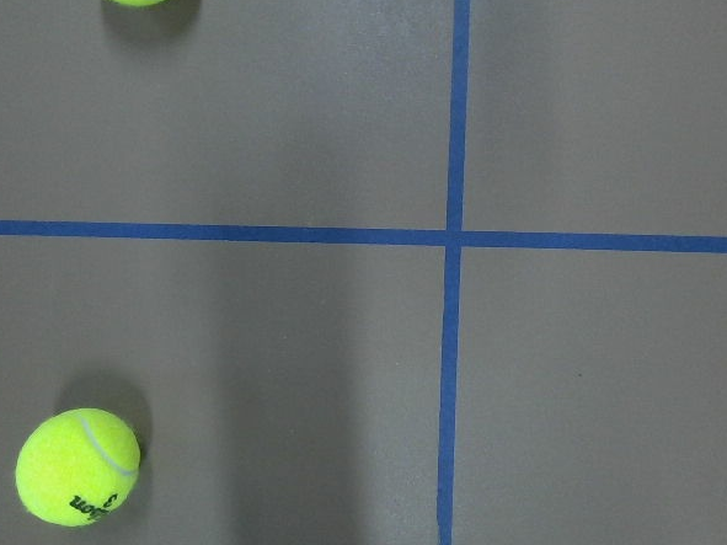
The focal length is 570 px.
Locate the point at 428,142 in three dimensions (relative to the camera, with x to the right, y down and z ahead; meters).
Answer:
(0.042, -0.084, 0.365)

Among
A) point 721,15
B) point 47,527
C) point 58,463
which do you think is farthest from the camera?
point 47,527

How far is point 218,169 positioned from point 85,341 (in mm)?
148

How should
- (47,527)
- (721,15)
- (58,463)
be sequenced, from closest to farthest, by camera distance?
1. (58,463)
2. (721,15)
3. (47,527)

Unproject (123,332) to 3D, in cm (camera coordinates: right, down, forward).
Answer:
(-16.2, 4.1, 38.1)

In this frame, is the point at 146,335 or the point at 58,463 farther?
the point at 146,335

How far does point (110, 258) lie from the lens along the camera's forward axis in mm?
380

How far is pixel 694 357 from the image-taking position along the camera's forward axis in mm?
357

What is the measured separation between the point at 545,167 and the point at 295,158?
0.526 feet

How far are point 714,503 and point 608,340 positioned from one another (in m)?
0.122

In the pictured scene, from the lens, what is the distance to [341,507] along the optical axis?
1.224 ft

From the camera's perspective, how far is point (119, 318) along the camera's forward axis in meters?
0.381

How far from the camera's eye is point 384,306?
1.211 feet

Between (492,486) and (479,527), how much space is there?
2.8 centimetres

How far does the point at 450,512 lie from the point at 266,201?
0.235m

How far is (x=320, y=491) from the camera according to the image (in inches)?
14.71

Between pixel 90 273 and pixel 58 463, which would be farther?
pixel 90 273

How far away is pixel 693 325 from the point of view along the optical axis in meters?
0.357

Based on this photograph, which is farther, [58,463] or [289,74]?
[289,74]

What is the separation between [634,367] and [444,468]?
0.446 feet

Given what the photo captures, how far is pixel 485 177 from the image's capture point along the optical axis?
0.363 meters

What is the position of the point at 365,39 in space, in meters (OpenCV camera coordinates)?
(0.002, -0.151, 0.367)

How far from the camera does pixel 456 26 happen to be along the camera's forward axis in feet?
1.190
